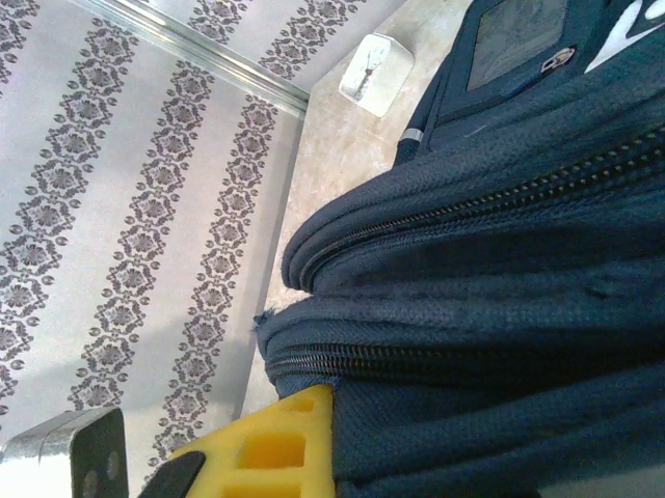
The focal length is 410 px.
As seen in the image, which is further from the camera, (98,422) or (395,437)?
(98,422)

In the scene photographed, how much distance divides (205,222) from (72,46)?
0.34 metres

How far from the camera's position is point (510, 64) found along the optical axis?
0.28m

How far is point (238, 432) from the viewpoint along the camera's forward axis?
0.07 meters

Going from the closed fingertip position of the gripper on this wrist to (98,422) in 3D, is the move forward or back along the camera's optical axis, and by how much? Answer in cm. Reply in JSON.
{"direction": "forward", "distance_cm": 6.2}

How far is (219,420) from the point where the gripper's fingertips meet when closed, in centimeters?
65.2

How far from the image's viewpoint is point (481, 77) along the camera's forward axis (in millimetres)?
299

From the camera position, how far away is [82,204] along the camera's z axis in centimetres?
61.5

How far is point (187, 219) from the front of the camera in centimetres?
69.9

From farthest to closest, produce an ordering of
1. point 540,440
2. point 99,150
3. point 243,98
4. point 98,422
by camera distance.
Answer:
point 243,98
point 99,150
point 98,422
point 540,440

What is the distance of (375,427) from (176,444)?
68.8cm

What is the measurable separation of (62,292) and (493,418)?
673 millimetres

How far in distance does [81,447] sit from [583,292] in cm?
16.2

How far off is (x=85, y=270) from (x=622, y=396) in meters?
0.69

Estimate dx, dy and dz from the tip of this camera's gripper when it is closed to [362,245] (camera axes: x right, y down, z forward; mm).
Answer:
(6, -37, 4)

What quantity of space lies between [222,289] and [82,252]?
0.22 metres

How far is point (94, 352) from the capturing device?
0.60 meters

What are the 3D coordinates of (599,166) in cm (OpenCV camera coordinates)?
(4.6, -1.5, 6.9)

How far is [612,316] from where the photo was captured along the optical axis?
6.8cm

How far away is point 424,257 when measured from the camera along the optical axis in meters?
0.09

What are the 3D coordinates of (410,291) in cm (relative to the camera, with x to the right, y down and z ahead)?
(1.6, 0.8, 8.5)

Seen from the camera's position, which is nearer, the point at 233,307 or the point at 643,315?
the point at 643,315

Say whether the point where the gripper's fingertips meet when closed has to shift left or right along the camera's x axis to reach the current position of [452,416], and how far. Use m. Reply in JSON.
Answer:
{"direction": "right", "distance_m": 0.019}

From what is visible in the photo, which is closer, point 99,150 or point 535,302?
point 535,302

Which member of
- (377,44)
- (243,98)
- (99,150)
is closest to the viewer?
(377,44)

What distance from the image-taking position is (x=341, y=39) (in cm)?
66.9

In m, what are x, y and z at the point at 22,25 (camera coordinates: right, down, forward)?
(-0.458, -0.337, 0.598)
